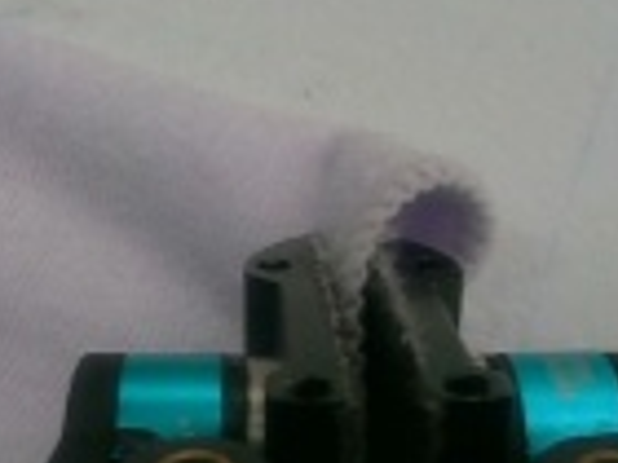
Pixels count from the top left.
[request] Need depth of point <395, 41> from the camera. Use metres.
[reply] 0.140 metres
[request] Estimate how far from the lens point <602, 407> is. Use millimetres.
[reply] 79 millimetres
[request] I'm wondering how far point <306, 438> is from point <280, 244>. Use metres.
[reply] 0.030 metres
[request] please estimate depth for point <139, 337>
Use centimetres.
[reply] 10.1 centimetres
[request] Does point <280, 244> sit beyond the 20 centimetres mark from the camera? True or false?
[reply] False
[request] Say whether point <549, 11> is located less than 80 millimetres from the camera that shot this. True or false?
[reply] False
